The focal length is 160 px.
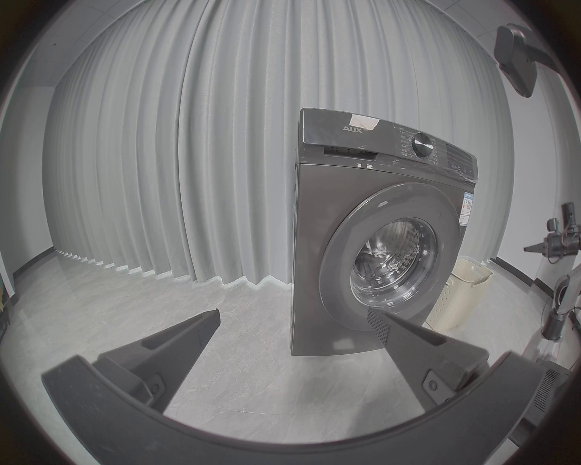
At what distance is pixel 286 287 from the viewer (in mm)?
1014

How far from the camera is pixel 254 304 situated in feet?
2.812

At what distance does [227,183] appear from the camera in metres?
0.846

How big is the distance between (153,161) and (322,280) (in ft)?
3.734

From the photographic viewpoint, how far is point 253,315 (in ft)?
2.544

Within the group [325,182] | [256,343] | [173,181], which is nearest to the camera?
[325,182]

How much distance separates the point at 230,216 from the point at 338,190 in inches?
29.46

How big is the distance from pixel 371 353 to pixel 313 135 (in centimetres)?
84.7

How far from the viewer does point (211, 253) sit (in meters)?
1.002

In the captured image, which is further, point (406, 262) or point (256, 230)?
point (256, 230)

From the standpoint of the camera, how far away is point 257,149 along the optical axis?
2.544 feet

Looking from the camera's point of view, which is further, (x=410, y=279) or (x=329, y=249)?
(x=410, y=279)

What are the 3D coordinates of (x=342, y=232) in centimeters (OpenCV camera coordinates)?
(11.6, 0.1, 34.0)

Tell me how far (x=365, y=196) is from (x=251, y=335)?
748 mm

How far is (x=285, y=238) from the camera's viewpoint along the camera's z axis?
0.928m

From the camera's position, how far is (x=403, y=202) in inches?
13.47

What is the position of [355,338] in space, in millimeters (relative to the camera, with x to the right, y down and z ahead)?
(251, 407, 506)

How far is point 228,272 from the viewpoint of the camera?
1.008 meters

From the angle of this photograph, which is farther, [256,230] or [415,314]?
[256,230]

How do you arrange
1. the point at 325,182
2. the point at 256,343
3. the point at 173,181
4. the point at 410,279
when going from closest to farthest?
the point at 325,182, the point at 410,279, the point at 256,343, the point at 173,181

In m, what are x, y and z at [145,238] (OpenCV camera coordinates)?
(-1.064, 0.045, 0.905)

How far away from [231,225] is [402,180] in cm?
88.8

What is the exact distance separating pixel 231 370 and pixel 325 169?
2.532 ft
